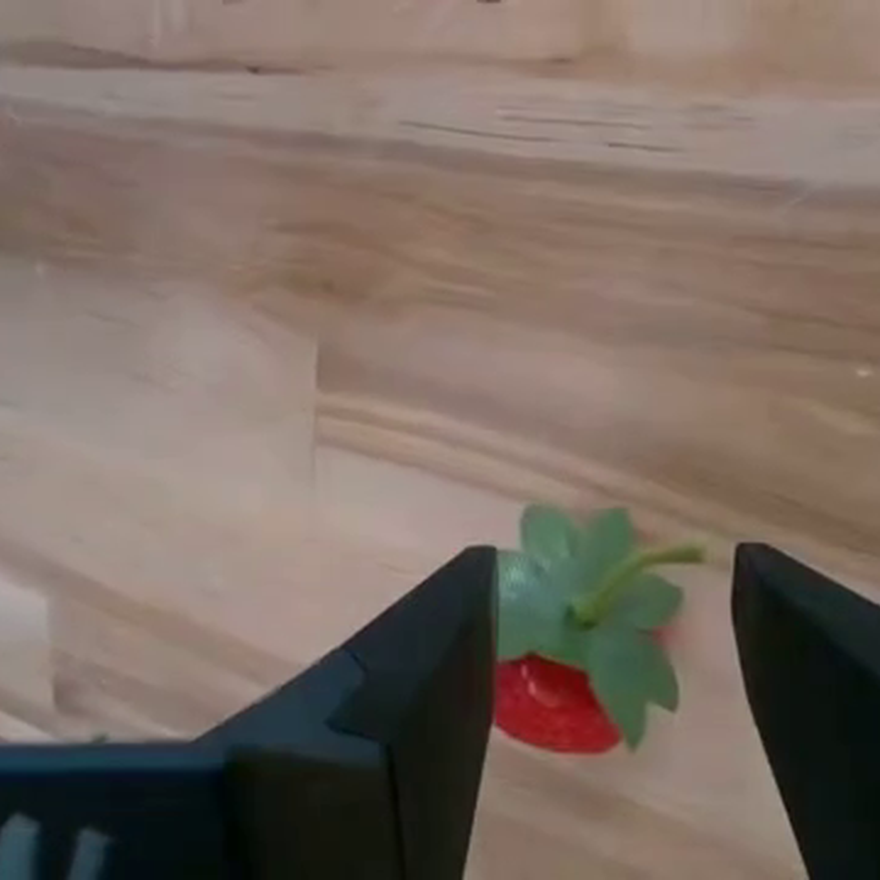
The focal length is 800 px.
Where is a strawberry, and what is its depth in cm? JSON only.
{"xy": [587, 607], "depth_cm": 12.5}
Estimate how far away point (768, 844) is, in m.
0.135
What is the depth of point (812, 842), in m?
0.082
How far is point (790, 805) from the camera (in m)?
0.088
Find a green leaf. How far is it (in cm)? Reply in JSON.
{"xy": [548, 529], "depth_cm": 13.4}
